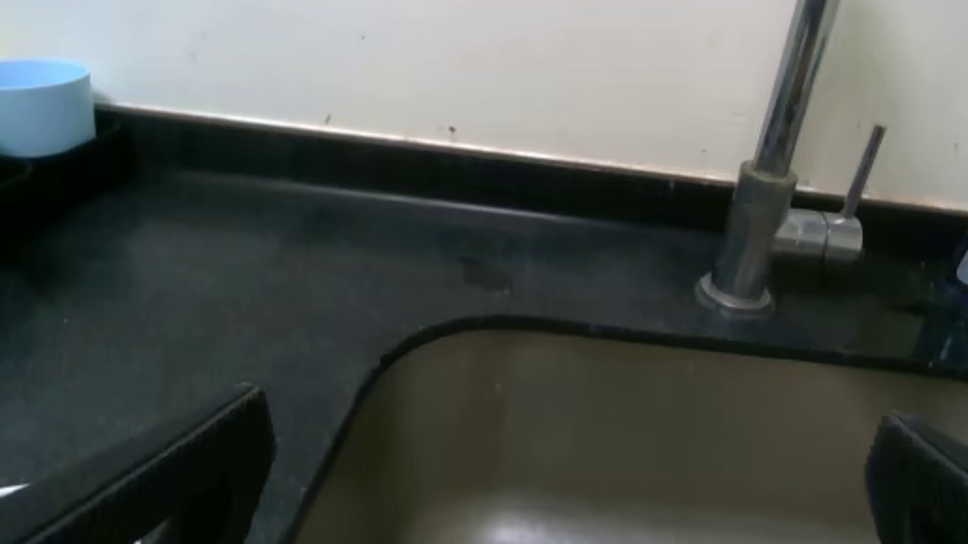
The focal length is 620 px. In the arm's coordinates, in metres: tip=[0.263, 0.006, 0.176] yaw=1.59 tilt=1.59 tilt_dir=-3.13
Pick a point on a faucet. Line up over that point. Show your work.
Faucet: at (799, 96)
Going straight down, the gripper lands: below the image
Gap right in the image: about 0.136 m
Gap up in the image: about 0.291 m
Image right, in the arm's axes = (cos(yaw), sin(yaw)) = (cos(1.59), sin(1.59)) = (-0.019, 1.000)
Image up, in the arm's axes = (-sin(yaw), cos(yaw)) = (-1.000, -0.019)
Move = gap right * image right + gap up * image up = 0.136 * (-0.019, 1.000) + 0.291 * (-1.000, -0.019) = (-0.294, 0.130) m
Target = tip + move = (0.263, 0.006) + (-0.294, 0.130) = (-0.031, 0.136) m
Distance to move = sqrt((-0.294)^2 + 0.130^2) = 0.321 m
Lined up before the move (within 0.02 m)? 0.321 >= 0.02, so no
